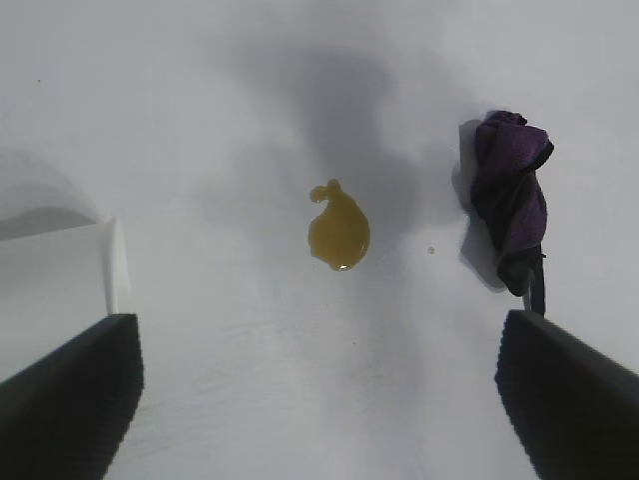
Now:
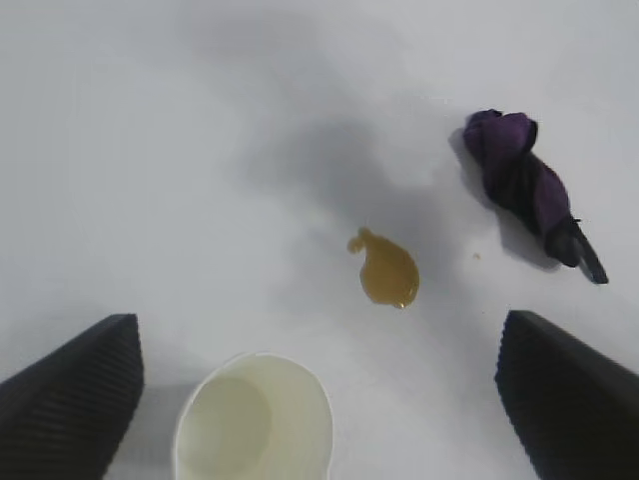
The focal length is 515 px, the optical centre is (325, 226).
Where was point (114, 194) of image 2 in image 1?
[87, 39]
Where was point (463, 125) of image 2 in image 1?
[482, 118]
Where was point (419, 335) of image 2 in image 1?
[342, 302]
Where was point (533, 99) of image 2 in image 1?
[563, 119]
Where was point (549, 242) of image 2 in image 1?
[505, 264]
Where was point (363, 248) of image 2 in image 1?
[326, 200]
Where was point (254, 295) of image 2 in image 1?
[195, 202]
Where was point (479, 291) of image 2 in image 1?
[418, 284]
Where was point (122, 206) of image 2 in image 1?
[91, 56]
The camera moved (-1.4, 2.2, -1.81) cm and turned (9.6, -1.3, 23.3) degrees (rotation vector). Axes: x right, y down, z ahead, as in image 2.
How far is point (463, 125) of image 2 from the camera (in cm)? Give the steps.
Same point in image 1: (482, 118)
Lens distortion: small
With the camera's turn undone = (482, 118) rotated by (-9.6, 1.3, -23.3) degrees = (452, 149)
Disparity in y = 149 - 125 = 24 px
Pixels from centre = 149 - 226 = -77 px
Depth = (focal length · move down - pixels from centre · move ahead) / disparity = (515 · 2.2 - (-77) · (-1.81)) / 24 = (1133 - 139.37) / 24 = 993.63 / 24 = 41.4 cm
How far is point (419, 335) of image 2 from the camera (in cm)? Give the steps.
Same point in image 1: (342, 302)
Lens distortion: small
With the camera's turn undone = (342, 302) rotated by (-9.6, 1.3, -23.3) degrees = (402, 375)
Disparity in y = 375 - 335 = 40 px
Pixels from centre = 375 - 226 = 149 px
Depth = (focal length · move down - pixels from centre · move ahead) / disparity = (515 · 2.2 - 149 · (-1.81)) / 40 = (1133 - (-269.69)) / 40 = 1402.69 / 40 = 35.1 cm
